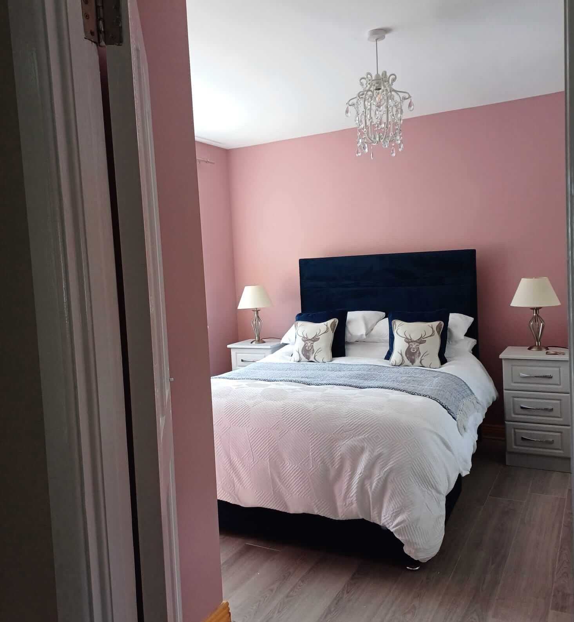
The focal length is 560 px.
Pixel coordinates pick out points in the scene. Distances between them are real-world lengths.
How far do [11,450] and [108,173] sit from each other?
55 cm

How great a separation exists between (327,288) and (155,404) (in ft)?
12.4

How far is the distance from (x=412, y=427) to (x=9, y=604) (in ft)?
5.93

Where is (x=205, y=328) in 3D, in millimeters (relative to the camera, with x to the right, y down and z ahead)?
(-302, 66, 2061)

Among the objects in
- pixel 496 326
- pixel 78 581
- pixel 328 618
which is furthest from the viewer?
pixel 496 326

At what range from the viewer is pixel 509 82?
3.68 metres

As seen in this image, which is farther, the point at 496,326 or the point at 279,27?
the point at 496,326

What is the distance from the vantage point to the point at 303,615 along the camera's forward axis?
2.20m

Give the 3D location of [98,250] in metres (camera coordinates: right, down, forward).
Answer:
(-0.33, -0.11, 0.97)

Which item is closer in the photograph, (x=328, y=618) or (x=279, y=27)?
(x=328, y=618)

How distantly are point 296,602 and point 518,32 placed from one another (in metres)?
2.97

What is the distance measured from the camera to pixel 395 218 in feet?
15.0

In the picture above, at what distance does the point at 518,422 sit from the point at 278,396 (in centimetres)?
178

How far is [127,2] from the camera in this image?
1.02 meters

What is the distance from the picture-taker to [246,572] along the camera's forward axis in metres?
2.54

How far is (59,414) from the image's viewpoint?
3.10 ft

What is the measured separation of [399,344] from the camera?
12.4 feet

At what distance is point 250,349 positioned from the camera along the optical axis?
4902mm

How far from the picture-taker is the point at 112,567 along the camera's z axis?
987 millimetres

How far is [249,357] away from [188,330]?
298 cm

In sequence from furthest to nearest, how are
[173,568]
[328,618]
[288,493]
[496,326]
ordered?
[496,326] > [288,493] > [328,618] > [173,568]

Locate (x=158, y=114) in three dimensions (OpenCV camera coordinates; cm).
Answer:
(-42, -64, 183)

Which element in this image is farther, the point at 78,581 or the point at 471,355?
the point at 471,355
